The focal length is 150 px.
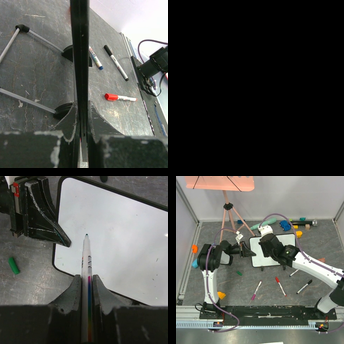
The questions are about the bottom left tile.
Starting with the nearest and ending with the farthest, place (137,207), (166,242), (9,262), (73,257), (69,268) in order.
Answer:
(137,207) → (166,242) → (73,257) → (69,268) → (9,262)

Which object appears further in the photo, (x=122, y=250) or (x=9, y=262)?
(x=9, y=262)

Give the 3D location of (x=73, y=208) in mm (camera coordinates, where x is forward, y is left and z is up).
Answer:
(237, 16, 79)

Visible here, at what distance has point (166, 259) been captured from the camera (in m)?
0.251

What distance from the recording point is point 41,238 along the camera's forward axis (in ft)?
0.941

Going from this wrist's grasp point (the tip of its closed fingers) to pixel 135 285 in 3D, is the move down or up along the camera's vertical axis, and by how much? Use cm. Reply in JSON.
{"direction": "down", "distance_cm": 3.4}

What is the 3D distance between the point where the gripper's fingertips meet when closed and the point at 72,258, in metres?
0.167

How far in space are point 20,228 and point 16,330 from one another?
26.7 centimetres

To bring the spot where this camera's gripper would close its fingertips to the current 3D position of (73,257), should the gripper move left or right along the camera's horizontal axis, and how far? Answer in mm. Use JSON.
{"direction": "left", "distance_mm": 24}

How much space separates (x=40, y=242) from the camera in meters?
0.383

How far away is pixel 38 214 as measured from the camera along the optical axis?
0.856 ft

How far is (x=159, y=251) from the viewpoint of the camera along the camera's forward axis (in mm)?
245

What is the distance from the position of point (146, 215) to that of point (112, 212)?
0.049 m

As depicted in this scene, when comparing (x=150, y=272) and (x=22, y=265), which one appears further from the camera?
(x=22, y=265)

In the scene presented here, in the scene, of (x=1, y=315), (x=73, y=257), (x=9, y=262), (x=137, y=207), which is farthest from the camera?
(x=9, y=262)

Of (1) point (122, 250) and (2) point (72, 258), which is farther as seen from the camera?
(2) point (72, 258)

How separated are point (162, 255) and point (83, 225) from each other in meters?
0.143

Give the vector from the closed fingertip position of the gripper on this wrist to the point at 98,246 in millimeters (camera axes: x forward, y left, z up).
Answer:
(123, -23, 43)

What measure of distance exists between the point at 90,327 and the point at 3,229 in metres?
0.381

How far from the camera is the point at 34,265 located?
0.378 m

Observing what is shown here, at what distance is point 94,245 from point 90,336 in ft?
0.663

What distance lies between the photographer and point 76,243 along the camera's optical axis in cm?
28.2

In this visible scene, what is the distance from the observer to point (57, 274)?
0.374 meters

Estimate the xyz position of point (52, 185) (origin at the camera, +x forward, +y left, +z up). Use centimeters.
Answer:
(40.0, 8.2, 19.8)

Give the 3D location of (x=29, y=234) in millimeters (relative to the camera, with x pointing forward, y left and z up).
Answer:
(281, 99, 46)

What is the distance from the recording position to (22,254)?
381 mm

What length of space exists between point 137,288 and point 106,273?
2.86 inches
